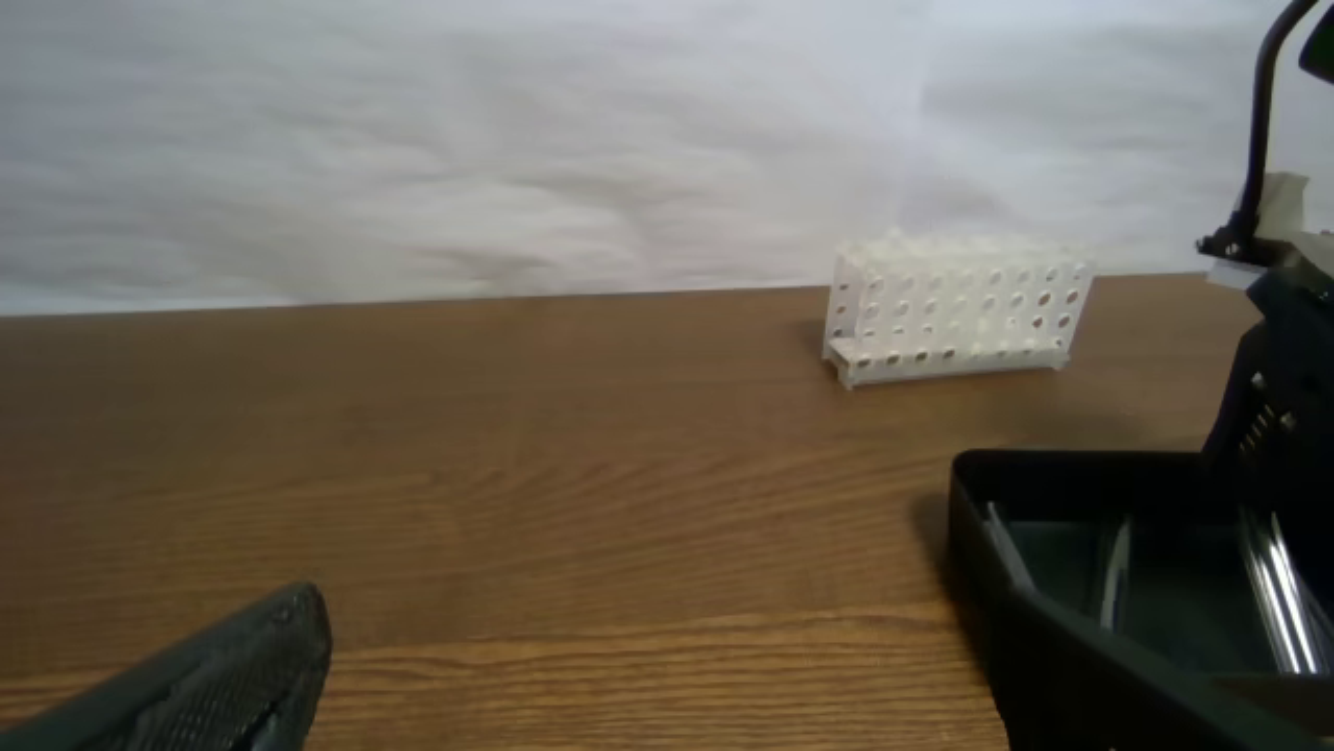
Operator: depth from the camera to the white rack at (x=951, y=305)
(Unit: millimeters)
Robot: 469 millimeters
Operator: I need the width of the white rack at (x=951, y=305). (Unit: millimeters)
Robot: 96 millimeters
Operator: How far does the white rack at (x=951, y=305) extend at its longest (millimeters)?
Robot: 185 millimeters
